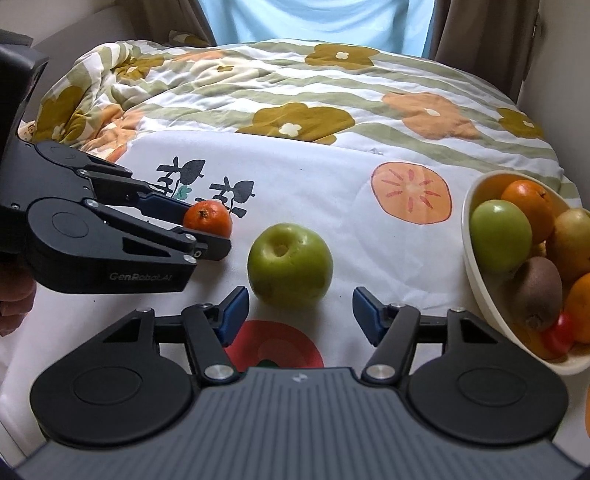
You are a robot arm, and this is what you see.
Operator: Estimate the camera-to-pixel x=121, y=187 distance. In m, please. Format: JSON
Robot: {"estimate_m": 0.159}
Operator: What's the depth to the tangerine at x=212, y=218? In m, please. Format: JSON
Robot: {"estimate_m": 0.189}
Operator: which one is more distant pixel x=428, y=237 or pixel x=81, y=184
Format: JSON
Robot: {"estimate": "pixel x=428, y=237"}
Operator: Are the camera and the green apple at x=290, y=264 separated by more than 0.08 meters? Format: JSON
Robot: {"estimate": true}
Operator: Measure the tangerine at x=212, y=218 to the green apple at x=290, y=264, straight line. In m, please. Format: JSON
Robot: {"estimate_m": 0.076}
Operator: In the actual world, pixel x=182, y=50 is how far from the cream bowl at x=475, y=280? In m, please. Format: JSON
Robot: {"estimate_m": 1.382}
